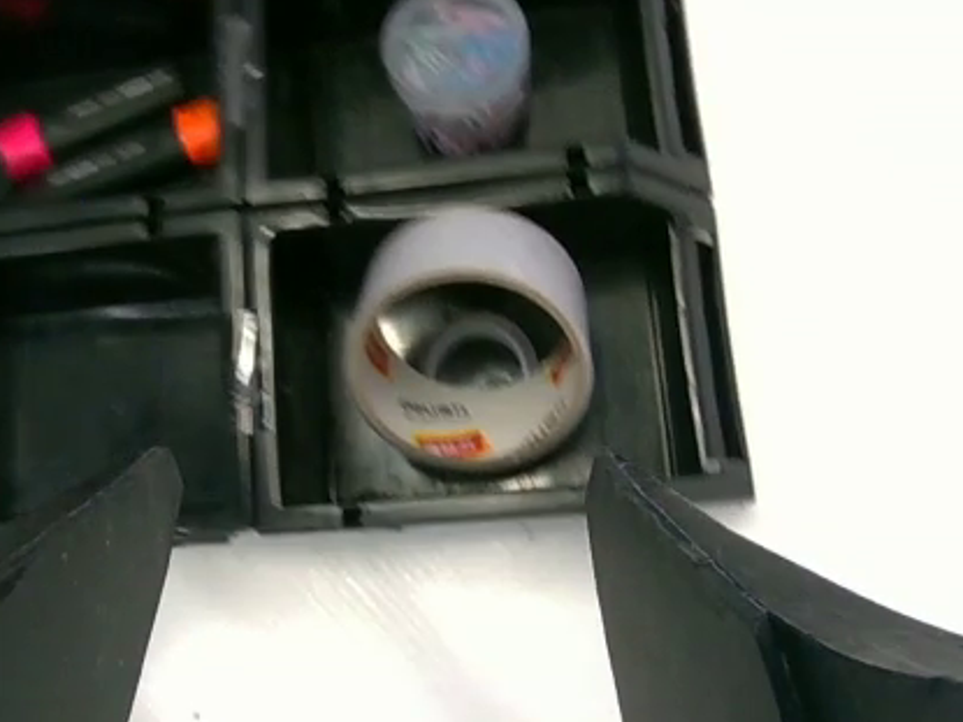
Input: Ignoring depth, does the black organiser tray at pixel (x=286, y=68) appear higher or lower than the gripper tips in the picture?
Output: higher
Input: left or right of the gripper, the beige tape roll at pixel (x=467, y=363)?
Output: right
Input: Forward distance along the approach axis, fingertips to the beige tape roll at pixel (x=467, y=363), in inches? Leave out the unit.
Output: 6.7
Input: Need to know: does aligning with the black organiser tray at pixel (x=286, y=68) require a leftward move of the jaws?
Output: yes
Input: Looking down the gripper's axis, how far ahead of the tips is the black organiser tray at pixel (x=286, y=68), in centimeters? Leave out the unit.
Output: 26.4
